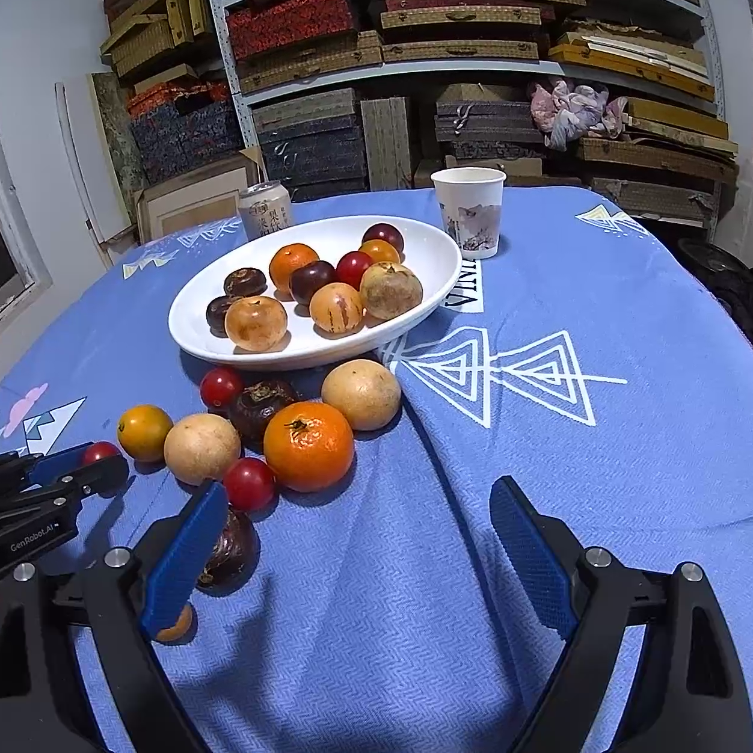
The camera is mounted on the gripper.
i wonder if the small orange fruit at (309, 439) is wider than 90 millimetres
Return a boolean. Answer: false
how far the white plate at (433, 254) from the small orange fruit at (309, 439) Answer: 22.3 centimetres
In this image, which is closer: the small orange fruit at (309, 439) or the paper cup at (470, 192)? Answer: the small orange fruit
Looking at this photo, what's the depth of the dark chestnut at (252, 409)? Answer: 20.1 centimetres
